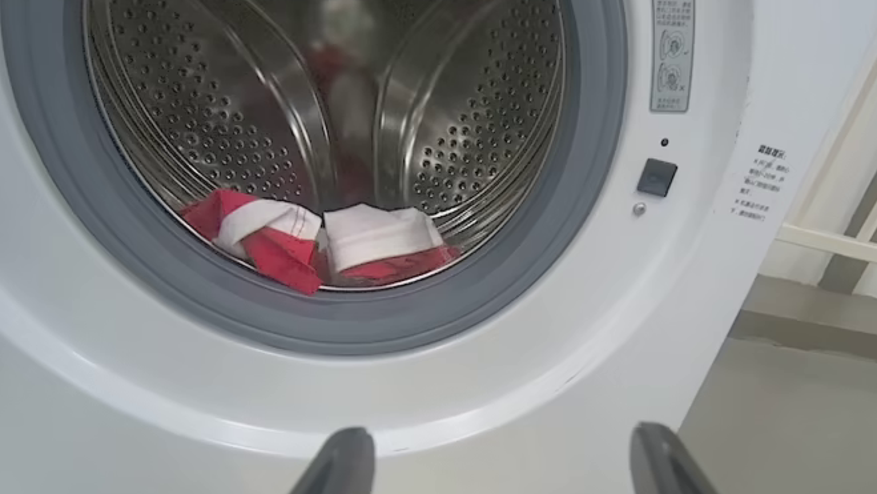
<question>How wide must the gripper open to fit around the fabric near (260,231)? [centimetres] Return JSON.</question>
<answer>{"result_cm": 4.9}</answer>
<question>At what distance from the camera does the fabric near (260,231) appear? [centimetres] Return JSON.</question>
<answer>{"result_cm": 46.7}</answer>
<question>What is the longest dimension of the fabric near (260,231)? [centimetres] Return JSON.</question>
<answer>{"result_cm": 9.4}</answer>
